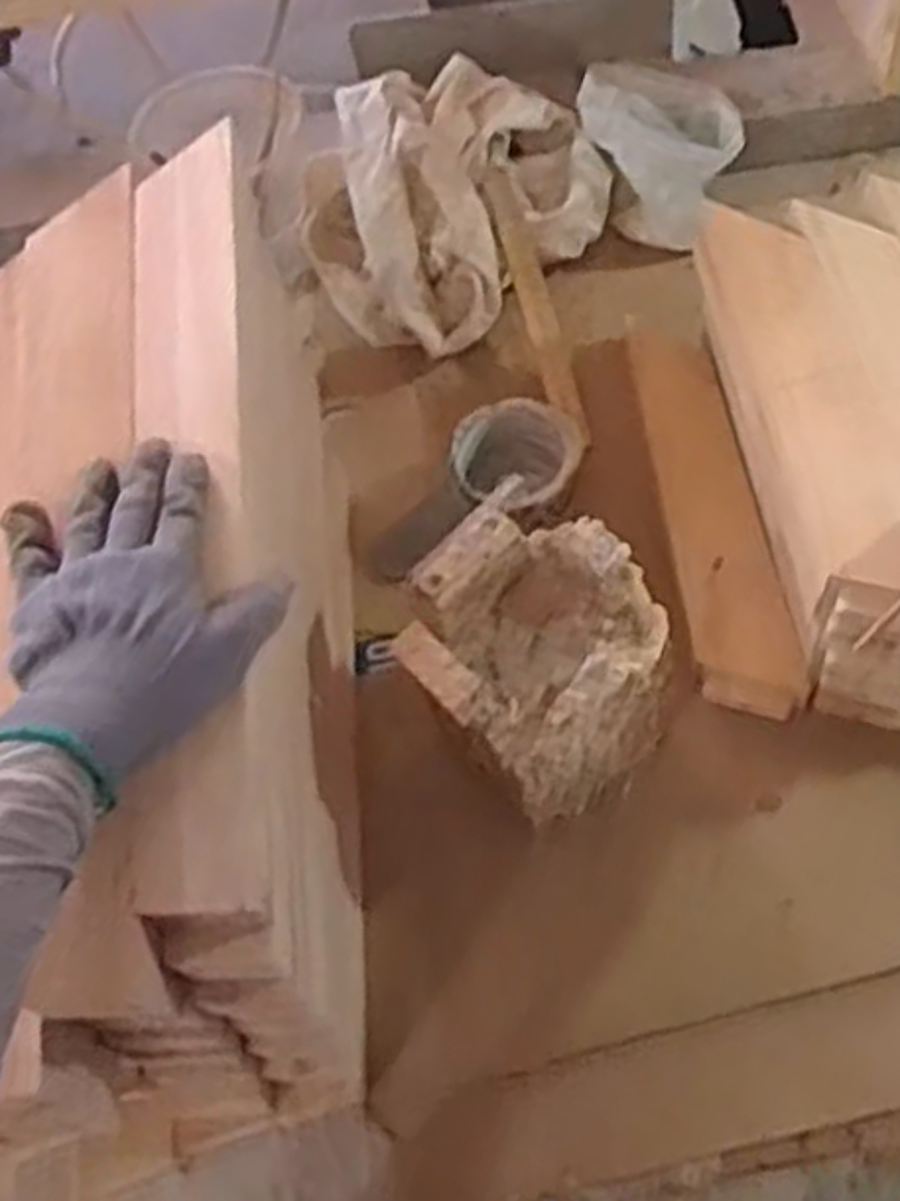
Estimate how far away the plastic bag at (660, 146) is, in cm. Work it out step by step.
Edge pixels: (659, 68), (659, 250)
True size ≈ 13.7 cm
Apparent size = 250 − 68 = 182 px
Focal length ≈ 1250 px
Distance = focal length × true size ÷ apparent size = 1250 × 13.7 ÷ 182 = 94.1 cm
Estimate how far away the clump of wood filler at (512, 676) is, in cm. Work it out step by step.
Edge pixels: (447, 536), (642, 764)
True size ≈ 16.9 cm
Apparent size = √((642 − 447)² + (764 − 536)²) = 300 px
Distance = focal length × true size ÷ apparent size = 1250 × 16.9 ÷ 300 = 70.4 cm
